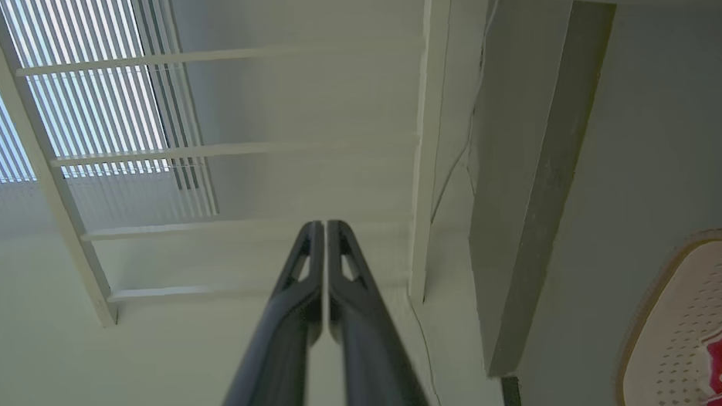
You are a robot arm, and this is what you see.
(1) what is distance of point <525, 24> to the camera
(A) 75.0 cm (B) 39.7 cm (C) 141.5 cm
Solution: (A) 75.0 cm
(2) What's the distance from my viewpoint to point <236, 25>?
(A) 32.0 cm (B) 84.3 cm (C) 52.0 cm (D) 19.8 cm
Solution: (B) 84.3 cm
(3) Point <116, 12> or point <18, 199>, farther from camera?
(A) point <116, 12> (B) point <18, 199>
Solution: (B) point <18, 199>
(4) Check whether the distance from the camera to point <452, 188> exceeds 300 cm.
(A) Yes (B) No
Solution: (B) No
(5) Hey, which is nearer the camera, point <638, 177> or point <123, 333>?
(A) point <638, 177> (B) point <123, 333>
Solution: (A) point <638, 177>
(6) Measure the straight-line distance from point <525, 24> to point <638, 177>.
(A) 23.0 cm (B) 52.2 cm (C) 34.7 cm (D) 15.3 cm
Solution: (C) 34.7 cm
